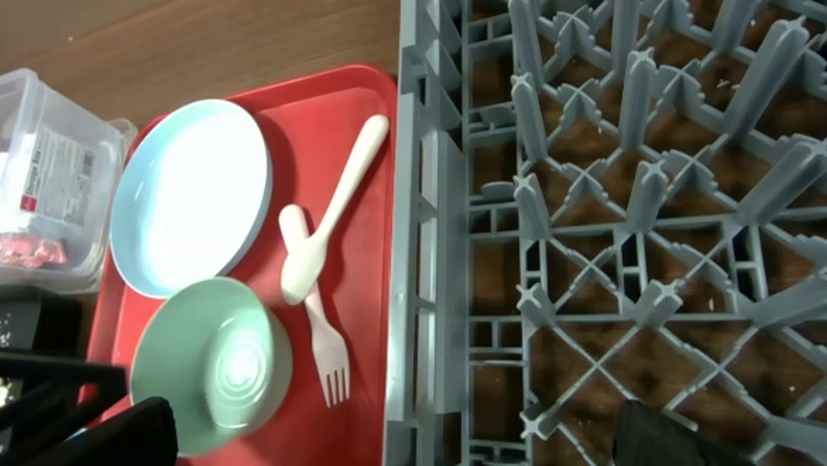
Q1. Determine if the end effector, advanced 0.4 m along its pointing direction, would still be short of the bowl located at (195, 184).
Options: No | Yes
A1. No

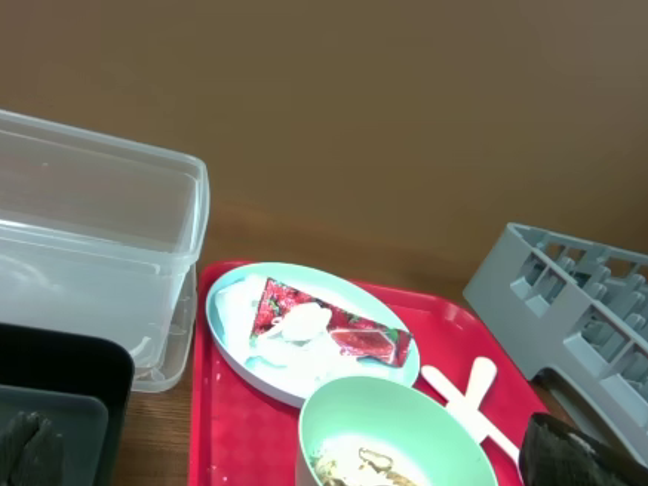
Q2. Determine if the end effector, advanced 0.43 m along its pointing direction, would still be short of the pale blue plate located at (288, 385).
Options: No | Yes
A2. No

